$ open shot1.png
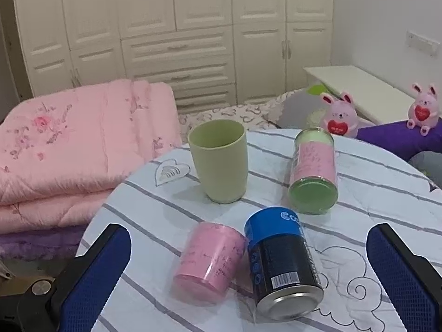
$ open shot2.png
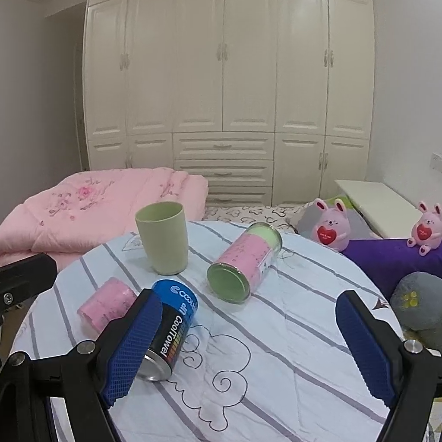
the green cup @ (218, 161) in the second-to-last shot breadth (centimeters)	7.0
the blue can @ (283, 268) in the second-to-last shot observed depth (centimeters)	23.7
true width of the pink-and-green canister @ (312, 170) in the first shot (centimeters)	6.1
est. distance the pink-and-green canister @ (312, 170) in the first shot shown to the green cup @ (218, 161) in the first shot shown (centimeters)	11.9
